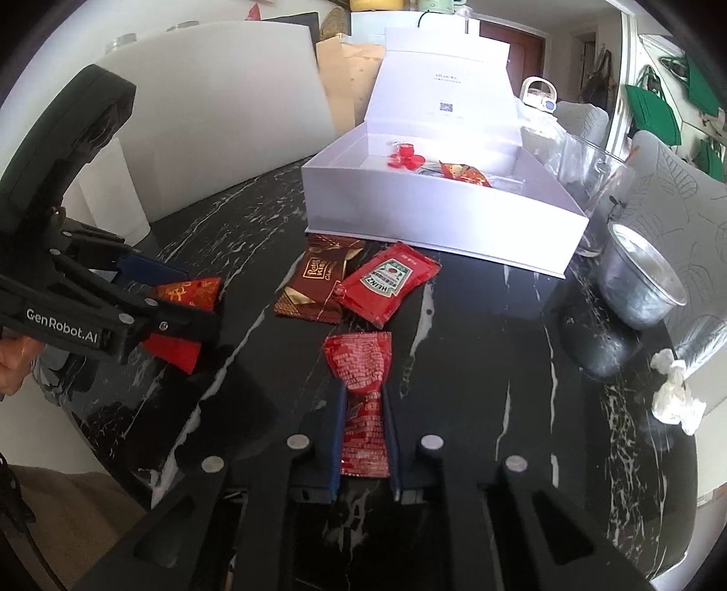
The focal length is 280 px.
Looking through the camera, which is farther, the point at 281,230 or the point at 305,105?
the point at 305,105

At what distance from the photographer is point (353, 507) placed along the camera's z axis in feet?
0.317

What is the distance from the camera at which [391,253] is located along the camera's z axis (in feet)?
0.618

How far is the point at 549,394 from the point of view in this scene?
0.126 meters

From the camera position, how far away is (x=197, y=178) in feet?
0.903

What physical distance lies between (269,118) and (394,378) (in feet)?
1.226

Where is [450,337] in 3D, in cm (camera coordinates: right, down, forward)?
(5.1, 1.3, 15.4)

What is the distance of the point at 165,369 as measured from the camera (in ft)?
0.454

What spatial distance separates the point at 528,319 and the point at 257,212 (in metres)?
0.258

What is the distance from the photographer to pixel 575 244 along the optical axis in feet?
0.543

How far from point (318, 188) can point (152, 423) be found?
193mm

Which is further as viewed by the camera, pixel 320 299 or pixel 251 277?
pixel 251 277

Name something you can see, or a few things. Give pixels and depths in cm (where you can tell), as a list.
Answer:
- red sauce sachet (363, 377): 12.6 cm
- Heinz ketchup sachet (386, 283): 16.4 cm
- glass (590, 181)
- brown chocolate packet (317, 286): 16.9 cm
- metal bowl (641, 282)
- open white box (435, 227): 19.3 cm

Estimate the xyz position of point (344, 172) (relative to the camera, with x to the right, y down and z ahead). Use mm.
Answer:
(-12, -99, 178)

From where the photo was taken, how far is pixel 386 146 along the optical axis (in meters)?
0.343

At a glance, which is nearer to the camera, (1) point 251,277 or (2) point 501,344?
(2) point 501,344

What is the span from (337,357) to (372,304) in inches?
1.44

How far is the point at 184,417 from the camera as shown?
12.0 cm
